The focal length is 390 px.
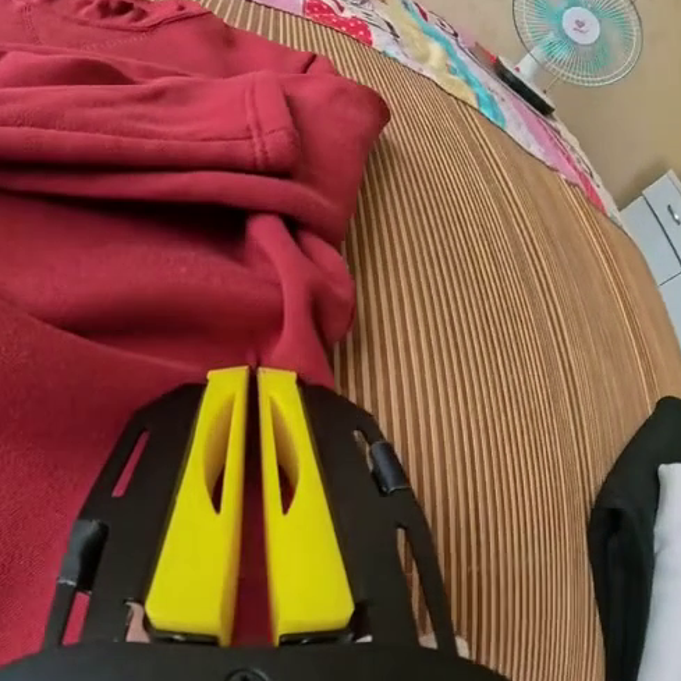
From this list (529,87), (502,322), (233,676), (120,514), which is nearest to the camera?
(233,676)

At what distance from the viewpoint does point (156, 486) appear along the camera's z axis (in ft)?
0.24

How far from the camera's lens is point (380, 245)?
27.0cm

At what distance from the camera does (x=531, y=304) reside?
0.37m

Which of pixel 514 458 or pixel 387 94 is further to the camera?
pixel 387 94

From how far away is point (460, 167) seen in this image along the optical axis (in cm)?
41.8

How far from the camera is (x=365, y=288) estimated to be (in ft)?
0.79

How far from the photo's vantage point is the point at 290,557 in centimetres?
6.5

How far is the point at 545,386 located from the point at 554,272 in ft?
0.63

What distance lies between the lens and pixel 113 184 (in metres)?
0.14

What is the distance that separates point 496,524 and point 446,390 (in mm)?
90

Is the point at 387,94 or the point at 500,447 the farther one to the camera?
the point at 387,94

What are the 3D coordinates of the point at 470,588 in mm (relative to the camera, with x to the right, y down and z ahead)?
(82, 136, 193)

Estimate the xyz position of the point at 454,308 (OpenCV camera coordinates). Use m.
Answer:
(0.084, -0.024, 0.286)

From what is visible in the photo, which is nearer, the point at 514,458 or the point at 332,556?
the point at 332,556

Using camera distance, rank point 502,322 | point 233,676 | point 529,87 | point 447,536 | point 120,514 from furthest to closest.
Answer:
point 529,87
point 502,322
point 447,536
point 120,514
point 233,676

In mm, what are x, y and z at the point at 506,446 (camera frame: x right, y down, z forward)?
(118, 69, 258)

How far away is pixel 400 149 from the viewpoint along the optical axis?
1.187 ft

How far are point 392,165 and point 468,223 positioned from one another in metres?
0.09

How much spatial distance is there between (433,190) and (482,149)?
0.22m

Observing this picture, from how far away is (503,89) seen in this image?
0.88 meters

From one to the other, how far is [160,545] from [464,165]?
0.47m

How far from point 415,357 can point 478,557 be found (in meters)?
0.13
